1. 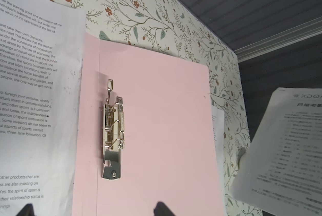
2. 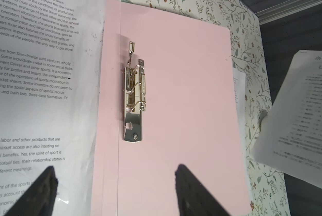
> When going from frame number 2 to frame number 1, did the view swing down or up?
Up.
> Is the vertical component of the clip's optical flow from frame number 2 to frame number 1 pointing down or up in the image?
Down.
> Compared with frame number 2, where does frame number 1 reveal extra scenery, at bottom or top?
Top.
